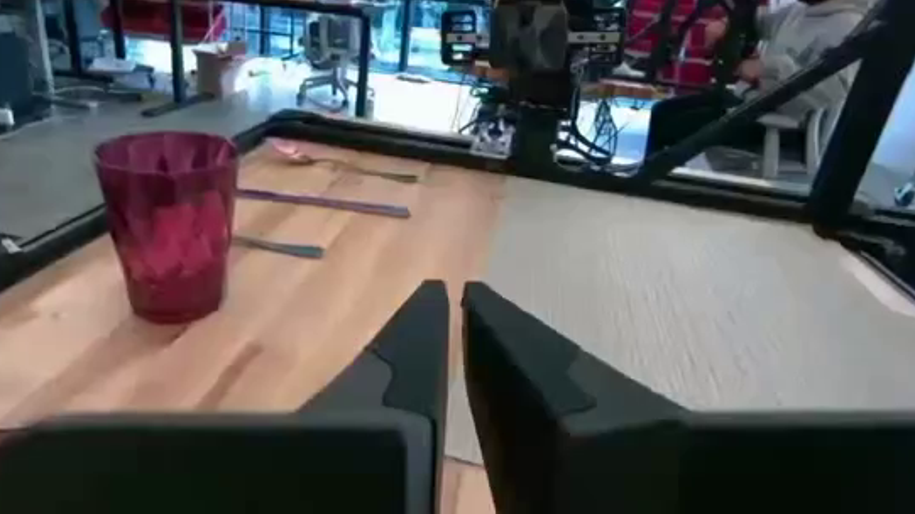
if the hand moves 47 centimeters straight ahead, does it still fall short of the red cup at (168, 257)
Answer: no
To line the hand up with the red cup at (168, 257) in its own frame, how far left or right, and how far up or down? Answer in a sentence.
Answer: It's 17 centimeters to the left and 9 centimeters down in the gripper's frame.
